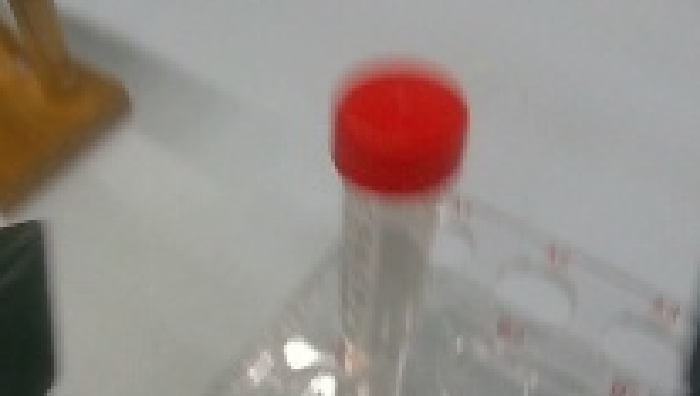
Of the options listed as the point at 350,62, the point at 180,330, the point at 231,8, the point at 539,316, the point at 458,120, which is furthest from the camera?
the point at 231,8

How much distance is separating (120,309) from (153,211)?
42mm

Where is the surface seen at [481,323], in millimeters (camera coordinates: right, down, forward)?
(27, 26, 153)

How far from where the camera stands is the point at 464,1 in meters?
0.349

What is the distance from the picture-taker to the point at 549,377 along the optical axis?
0.146 m

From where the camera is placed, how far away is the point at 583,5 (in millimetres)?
350

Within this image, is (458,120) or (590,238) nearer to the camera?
(458,120)

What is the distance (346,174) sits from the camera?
0.114 meters

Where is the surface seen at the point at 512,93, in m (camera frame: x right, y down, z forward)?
(0.066, -0.043, 0.308)

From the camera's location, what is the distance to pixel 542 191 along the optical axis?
273 mm

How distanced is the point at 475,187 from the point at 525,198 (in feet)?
0.060

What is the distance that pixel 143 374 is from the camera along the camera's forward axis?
0.217 m

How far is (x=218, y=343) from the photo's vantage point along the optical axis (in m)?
0.225

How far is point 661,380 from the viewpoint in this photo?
146 mm

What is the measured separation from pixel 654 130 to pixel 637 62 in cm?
4.2

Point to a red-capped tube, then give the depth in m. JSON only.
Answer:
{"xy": [397, 208], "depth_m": 0.116}

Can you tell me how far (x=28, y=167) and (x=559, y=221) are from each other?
0.616 ft

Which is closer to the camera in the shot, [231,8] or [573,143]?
[573,143]
